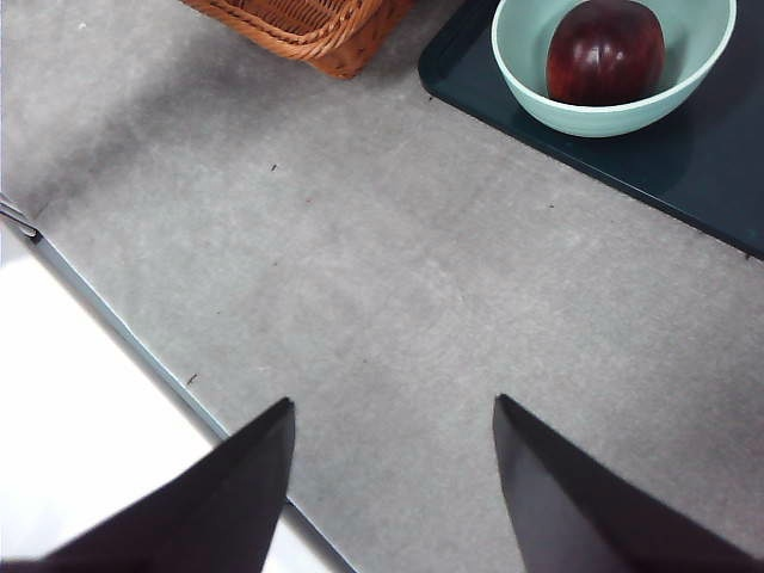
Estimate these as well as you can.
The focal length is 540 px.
How far above or below the gripper's pointing line is the plum at pixel (605, 50) in the wrist camera image, in inches? Reply in plain English.

Nudge it 3.3in up.

How far laterally do the gripper fingers have to travel to be aligned with the plum at pixel (605, 50), in inches? Reply in plain English.

My estimate is 4.3in to the right.

What is the projected distance from the fingertips to the plum at pixel (605, 50) along the approach direction, in inches? Reply in plain English.

7.7in ahead.

